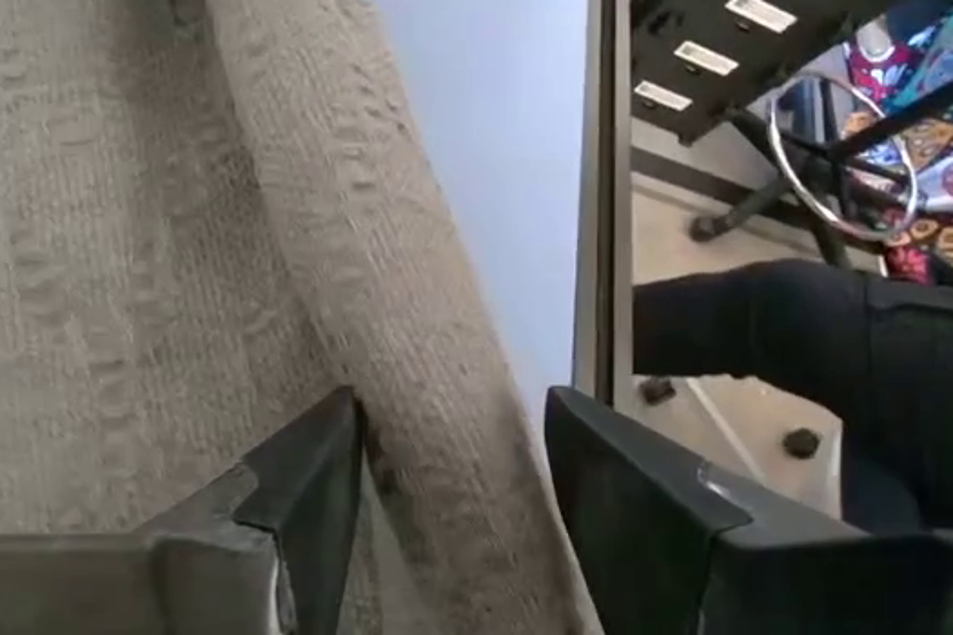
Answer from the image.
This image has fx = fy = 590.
**Can you confirm the jaws are lined up with the cloth at (x=137, y=247) to within 2.9cm? (yes/no)**
No.

**Checking: how far is the cloth at (x=137, y=247) from my camera right now?**
12.5cm.

